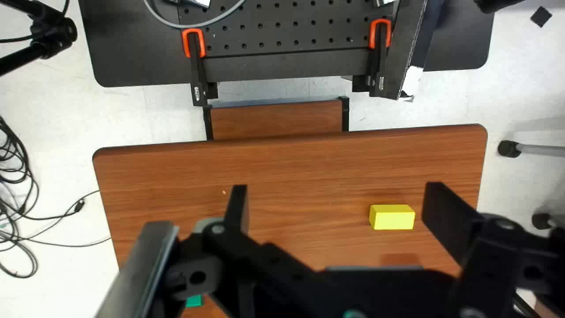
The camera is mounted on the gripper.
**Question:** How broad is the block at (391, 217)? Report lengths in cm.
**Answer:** That'd be about 4 centimeters.

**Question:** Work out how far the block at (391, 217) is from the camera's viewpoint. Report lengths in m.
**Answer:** Its depth is about 0.50 meters.

